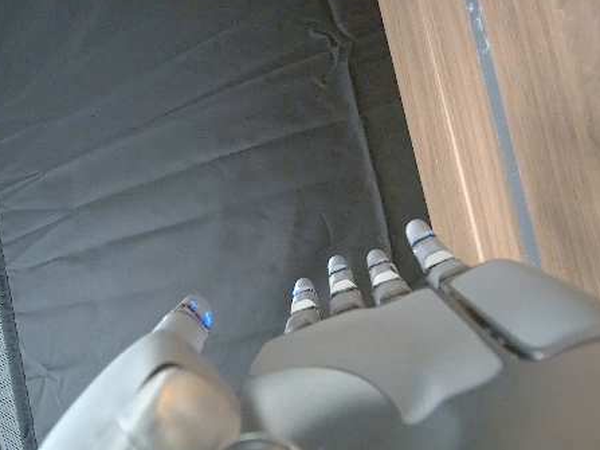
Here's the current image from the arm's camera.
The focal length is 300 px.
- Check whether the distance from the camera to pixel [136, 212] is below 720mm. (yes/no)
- yes
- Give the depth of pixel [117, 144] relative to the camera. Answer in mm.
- 555mm
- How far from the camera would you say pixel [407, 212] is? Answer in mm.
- 466mm
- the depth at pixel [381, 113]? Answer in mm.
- 478mm
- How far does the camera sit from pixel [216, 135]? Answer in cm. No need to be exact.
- 52cm
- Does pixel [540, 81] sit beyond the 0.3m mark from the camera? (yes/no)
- no
